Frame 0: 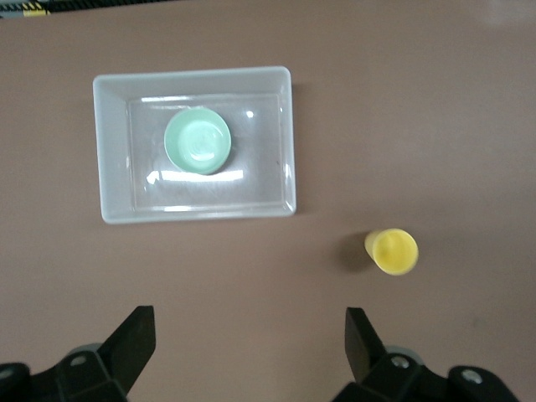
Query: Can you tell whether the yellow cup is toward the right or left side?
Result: right
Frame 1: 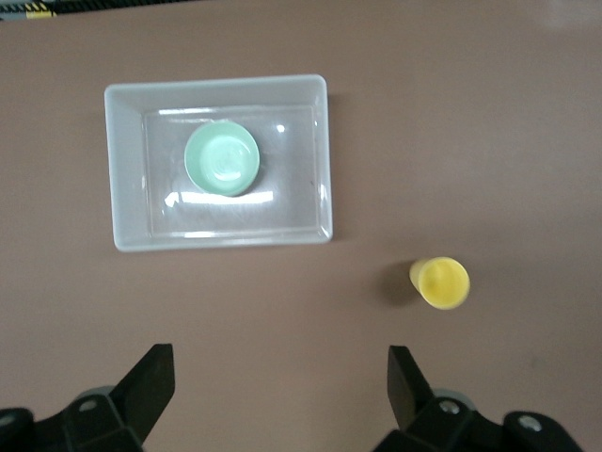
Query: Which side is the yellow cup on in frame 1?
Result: right
